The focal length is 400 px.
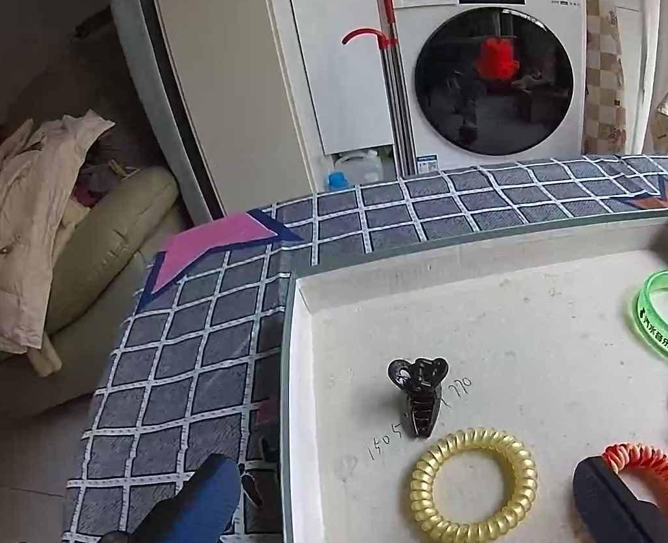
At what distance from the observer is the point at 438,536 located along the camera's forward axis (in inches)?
5.05

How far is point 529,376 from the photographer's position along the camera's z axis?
181mm

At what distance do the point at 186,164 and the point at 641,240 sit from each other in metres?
1.01

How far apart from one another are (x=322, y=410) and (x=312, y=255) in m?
0.15

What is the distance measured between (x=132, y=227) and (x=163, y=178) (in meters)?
0.25

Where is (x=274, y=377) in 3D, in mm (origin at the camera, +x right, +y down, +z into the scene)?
(-36, 61, 229)

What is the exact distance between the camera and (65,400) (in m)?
0.92

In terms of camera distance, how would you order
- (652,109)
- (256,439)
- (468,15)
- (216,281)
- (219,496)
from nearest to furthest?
(219,496), (256,439), (216,281), (652,109), (468,15)

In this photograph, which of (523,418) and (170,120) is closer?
(523,418)

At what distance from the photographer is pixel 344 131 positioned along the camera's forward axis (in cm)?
122.8

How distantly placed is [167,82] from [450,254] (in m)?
0.91

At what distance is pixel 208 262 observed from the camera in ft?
1.20

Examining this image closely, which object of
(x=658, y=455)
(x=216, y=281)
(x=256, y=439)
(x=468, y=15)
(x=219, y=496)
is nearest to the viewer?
(x=219, y=496)

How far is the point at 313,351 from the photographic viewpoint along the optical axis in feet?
0.77

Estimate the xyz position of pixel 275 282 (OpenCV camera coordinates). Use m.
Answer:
(-0.045, 0.008, 0.306)

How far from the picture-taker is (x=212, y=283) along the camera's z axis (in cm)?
33.6

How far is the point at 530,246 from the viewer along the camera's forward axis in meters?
0.24

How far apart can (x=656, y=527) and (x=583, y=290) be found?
196 millimetres

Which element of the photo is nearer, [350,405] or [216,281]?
[350,405]

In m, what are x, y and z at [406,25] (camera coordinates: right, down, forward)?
(0.166, -0.709, 0.972)

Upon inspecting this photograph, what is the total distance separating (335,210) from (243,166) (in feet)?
2.26

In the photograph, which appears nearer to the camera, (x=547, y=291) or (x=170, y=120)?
(x=547, y=291)

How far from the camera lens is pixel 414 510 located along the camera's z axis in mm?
139
